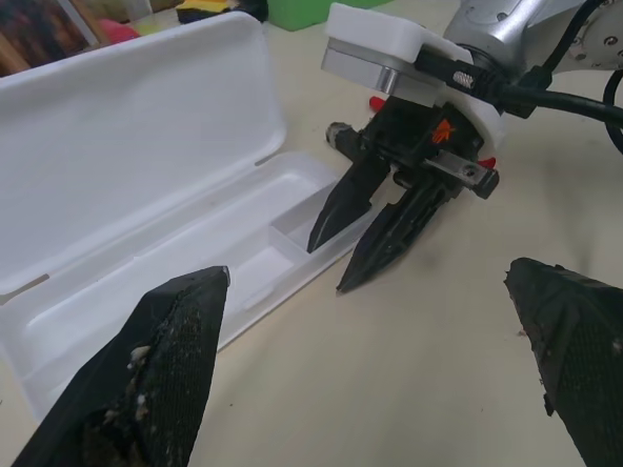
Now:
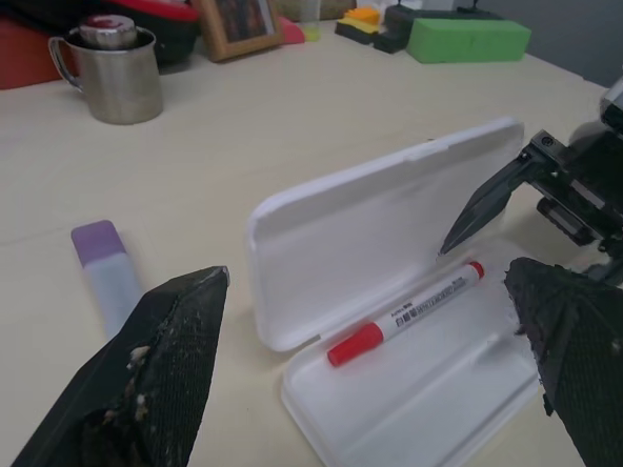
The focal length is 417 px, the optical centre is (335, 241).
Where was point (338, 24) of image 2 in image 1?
[179, 11]
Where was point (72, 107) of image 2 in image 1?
out of view
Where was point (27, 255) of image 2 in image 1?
out of view
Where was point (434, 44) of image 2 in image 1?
[296, 5]
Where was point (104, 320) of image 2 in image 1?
out of view
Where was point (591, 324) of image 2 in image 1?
on the gripper
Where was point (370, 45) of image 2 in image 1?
hidden
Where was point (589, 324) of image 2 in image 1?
on the gripper
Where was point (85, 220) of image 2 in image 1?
out of view
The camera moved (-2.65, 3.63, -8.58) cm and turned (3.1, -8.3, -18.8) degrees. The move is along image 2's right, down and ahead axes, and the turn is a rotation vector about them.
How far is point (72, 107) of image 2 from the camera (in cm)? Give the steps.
In image 1: out of view, so can't triangulate
Estimated depth ~ 41.5 cm
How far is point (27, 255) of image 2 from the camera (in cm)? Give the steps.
In image 1: out of view, so can't triangulate
Estimated depth ~ 27.7 cm
